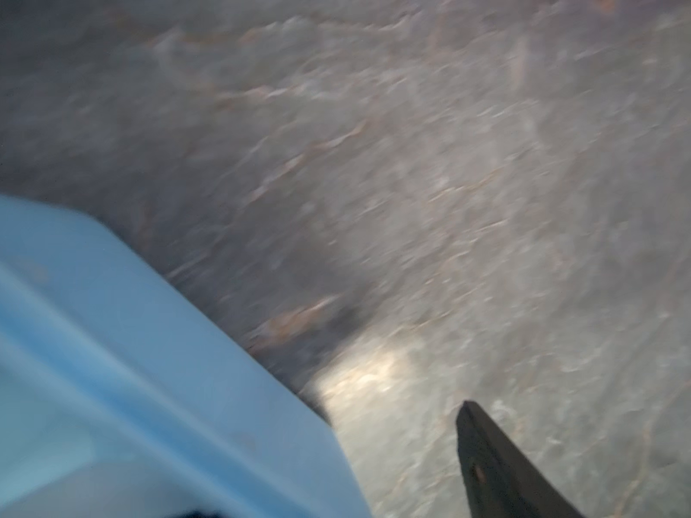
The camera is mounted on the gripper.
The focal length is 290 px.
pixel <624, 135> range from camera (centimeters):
17.2
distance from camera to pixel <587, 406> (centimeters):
18.1
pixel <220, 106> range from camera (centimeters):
10.3
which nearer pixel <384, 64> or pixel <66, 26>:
pixel <66, 26>
